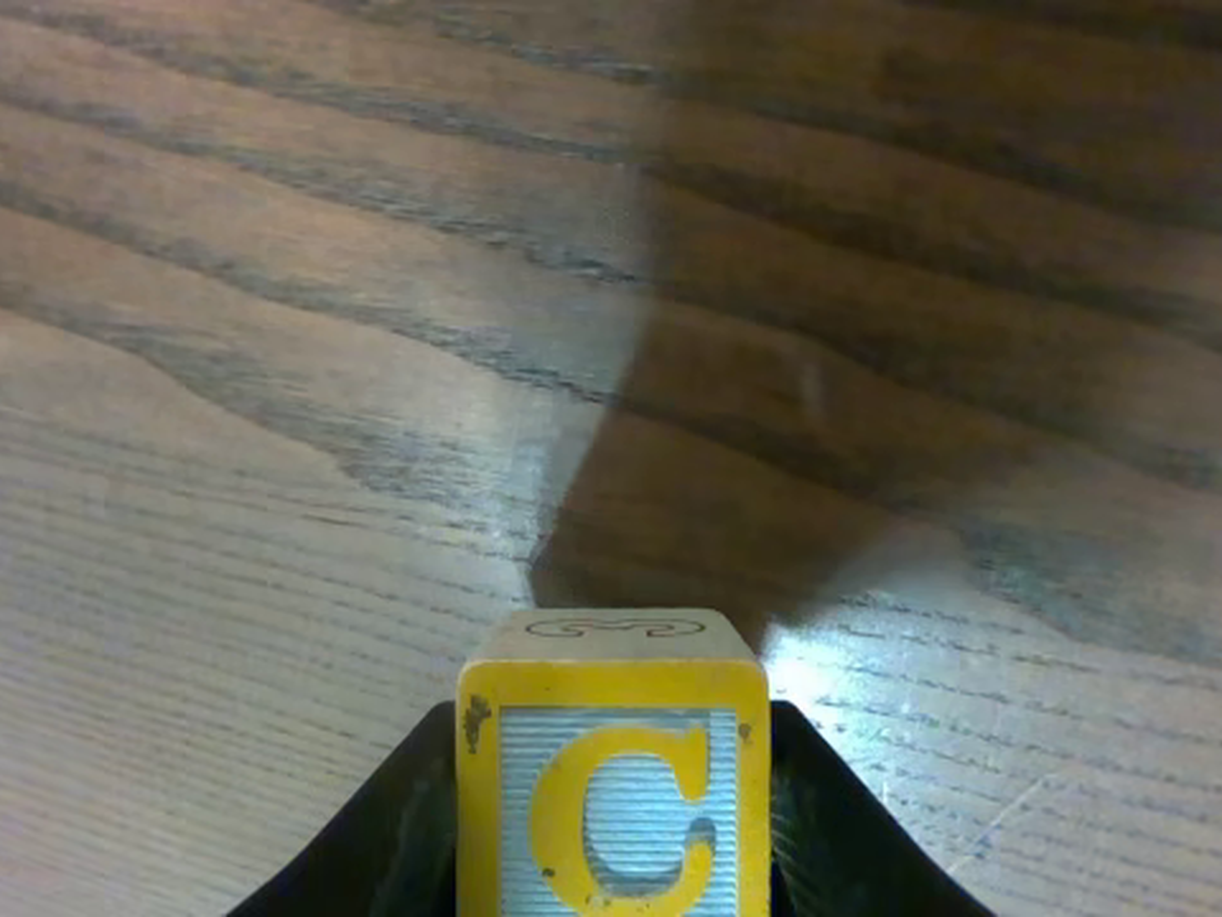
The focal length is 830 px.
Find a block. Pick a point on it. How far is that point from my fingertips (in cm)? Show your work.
Where the fingertips would meet: pixel (590, 752), depth ≈ 9.5 cm
Block: pixel (612, 699), depth ≈ 7.8 cm
Ahead = object depth − fingertip depth = 7.8 − 9.5 = -1.7 cm
Right of the fingertips ≈ 0.2 cm
Down from the fingertips ≈ -1.1 cm
Distance = √(ahead² + right² + down²) = √((-1.7)² + 0.2² + (-1.1)²) = 2.0 cm
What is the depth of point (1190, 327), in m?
0.081
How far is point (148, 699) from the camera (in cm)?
14.3
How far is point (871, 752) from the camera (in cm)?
11.1
